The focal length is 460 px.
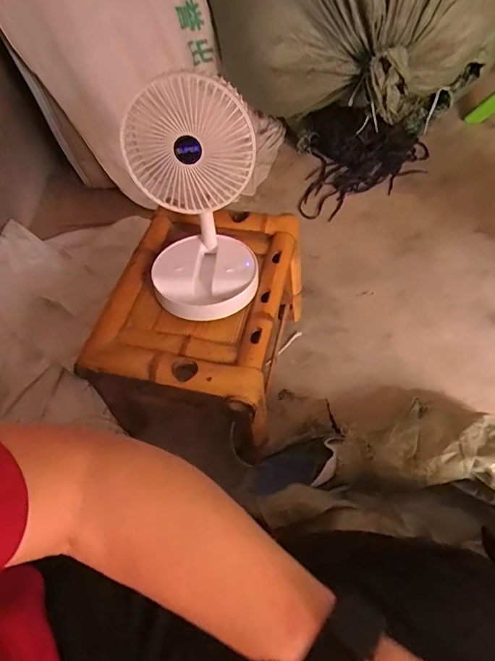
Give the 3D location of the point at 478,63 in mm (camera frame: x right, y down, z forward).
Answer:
(603, -695, 1186)

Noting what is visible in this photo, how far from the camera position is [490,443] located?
0.67 metres

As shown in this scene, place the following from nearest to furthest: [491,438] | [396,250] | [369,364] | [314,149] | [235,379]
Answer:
[235,379] → [491,438] → [369,364] → [396,250] → [314,149]

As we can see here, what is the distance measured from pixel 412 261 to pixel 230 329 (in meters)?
0.59

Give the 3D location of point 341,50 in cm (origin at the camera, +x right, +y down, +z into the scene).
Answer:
(20.8, -62.2, 101.3)

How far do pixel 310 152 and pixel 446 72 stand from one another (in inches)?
15.58

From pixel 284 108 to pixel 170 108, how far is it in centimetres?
65.7

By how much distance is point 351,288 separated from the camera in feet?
3.37

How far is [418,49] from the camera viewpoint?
3.199ft

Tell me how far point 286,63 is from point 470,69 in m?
0.57

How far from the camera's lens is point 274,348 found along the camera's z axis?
88.5 centimetres

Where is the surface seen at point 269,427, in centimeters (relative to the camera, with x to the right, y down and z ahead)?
(4.1, 18.1, 85.1)

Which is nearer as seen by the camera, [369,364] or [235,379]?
[235,379]

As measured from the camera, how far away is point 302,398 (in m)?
0.87

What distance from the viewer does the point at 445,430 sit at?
2.285ft

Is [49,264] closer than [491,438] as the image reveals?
No

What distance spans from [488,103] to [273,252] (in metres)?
1.03

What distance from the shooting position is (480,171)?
124.9 cm

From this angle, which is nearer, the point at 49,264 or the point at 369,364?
the point at 369,364

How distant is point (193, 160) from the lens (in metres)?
0.57

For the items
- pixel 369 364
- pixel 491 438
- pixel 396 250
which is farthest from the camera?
pixel 396 250

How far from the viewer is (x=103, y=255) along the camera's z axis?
1.15 m

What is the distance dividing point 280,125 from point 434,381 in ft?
3.06
